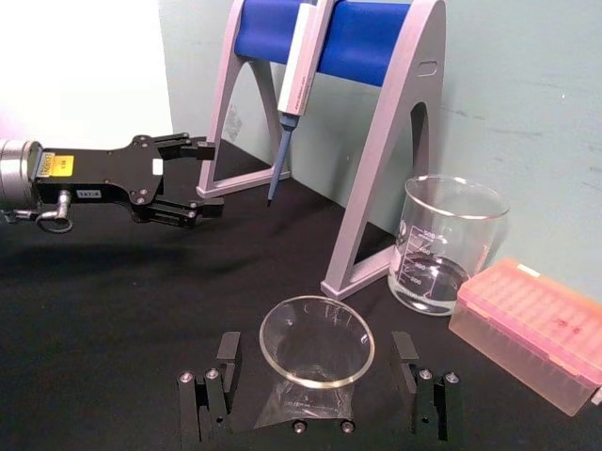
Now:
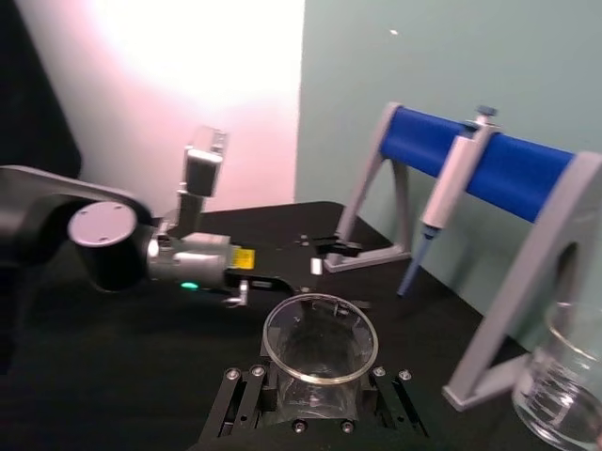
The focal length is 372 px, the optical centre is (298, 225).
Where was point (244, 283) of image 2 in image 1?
[63, 193]
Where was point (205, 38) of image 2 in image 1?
out of view
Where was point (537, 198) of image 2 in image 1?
[383, 59]
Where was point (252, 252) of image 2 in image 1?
[71, 157]
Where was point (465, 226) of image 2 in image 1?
[334, 129]
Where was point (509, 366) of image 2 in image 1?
[383, 254]
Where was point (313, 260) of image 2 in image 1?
[155, 161]
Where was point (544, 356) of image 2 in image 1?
[406, 226]
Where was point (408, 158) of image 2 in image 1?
[262, 51]
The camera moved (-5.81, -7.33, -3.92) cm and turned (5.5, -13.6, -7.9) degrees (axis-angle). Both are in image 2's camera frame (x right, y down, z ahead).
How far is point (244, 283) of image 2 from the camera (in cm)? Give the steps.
Match in image 1: (63, 193)
Lens distortion: small
Without the rotation = (63, 193) rotated by (-5.5, 13.6, 7.9) degrees = (176, 208)
Shift in y = 208 − 283 = -75 px
Pixels from centre = 208 − 225 = -17 px
Depth = (focal length × move down − pixels from centre × move ahead) / shift = (372 × (-7.33) − (-17) × (-3.92)) / (-75) = (-2726.76 − 66.64) / (-75) = -2793.4 / (-75) = 37.2 cm
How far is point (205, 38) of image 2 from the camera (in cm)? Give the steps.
Match in image 1: out of view, so can't triangulate
Depth by eye ≈ 89.3 cm
